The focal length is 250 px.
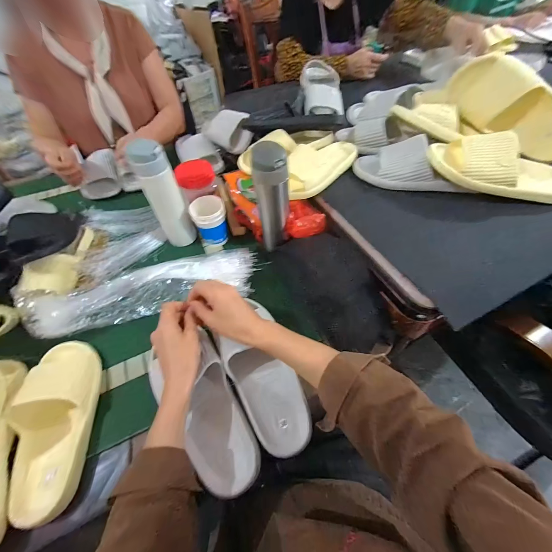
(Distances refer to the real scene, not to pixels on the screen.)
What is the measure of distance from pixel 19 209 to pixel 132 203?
0.903 ft

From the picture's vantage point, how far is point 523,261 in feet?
1.74

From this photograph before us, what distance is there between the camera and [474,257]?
556 millimetres

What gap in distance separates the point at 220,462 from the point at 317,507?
14.0cm

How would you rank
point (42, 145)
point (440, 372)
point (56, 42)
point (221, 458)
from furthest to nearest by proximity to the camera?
point (440, 372), point (42, 145), point (56, 42), point (221, 458)

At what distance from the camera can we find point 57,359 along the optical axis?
410 millimetres

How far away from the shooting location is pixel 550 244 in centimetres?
50.2

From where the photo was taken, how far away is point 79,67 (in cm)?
74.9

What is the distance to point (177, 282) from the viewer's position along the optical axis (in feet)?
1.79

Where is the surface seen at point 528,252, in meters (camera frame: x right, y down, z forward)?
(0.522, -0.047, 0.521)

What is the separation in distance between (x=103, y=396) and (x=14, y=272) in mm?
360

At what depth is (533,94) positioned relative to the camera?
47.6 cm

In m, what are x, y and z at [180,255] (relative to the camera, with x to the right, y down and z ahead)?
(-0.228, -0.049, 0.604)

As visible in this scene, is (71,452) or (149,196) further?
(149,196)

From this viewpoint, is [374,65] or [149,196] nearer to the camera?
[149,196]

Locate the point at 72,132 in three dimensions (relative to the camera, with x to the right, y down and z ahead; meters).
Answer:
(-0.730, -0.514, 0.904)

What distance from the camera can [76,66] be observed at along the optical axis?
74.4cm

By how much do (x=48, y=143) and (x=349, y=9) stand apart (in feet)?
3.95

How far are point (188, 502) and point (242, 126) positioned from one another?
80.3 cm

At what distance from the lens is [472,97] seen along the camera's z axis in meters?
0.53

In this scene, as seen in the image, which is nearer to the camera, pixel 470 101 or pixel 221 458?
pixel 221 458

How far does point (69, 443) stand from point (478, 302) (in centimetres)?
82.1

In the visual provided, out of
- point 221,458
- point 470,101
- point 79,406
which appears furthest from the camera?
point 470,101
